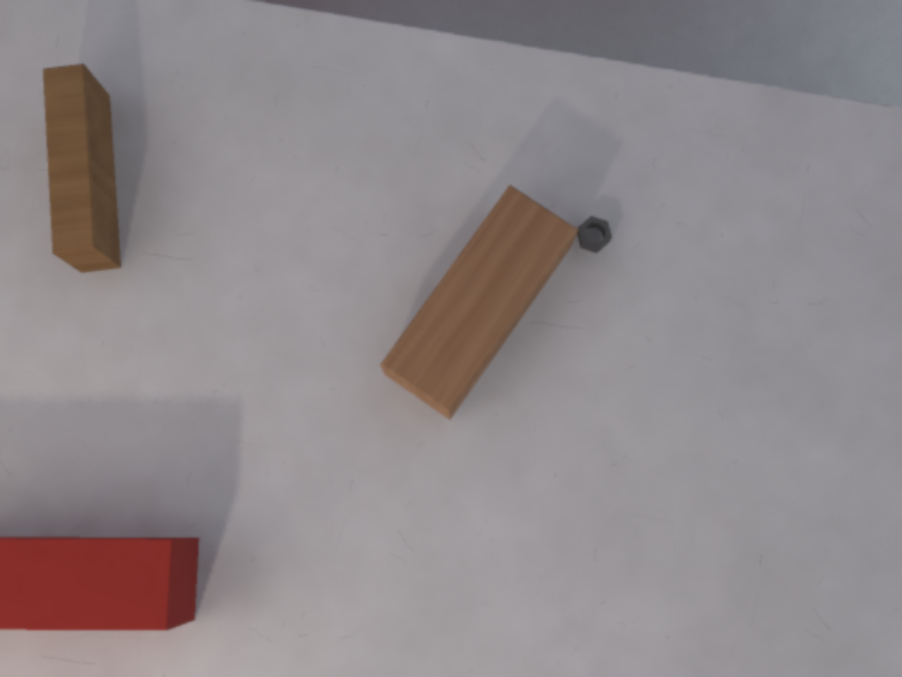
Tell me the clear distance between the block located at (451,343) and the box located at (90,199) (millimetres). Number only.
151
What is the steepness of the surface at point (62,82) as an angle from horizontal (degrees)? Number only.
0
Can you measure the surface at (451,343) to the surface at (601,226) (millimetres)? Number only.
107
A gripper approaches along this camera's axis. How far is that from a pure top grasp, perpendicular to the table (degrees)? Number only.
11
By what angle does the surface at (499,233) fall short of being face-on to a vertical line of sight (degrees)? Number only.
0
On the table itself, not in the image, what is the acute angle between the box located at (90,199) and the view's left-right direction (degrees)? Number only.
83
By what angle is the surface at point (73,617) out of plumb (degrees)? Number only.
90
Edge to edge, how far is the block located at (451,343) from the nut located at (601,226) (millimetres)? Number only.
5
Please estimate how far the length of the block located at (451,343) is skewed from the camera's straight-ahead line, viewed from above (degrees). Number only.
37
